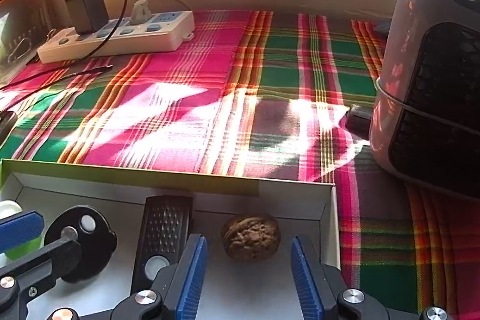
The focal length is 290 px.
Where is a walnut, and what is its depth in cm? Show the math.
Location: (249, 237)
Opposite edges: (221, 238), (280, 238)
Size in pixels = 280 - 221 = 59 px
Actual size ≈ 2.9 cm
Depth = focal length · actual size / size in pixels = 290 · 2.9 / 59 = 14.3 cm
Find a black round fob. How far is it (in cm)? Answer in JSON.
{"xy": [97, 241], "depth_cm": 14.2}
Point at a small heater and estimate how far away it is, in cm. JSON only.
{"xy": [473, 80], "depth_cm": 10.1}
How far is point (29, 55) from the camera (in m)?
0.394
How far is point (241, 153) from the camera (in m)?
0.200
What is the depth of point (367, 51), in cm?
29.4
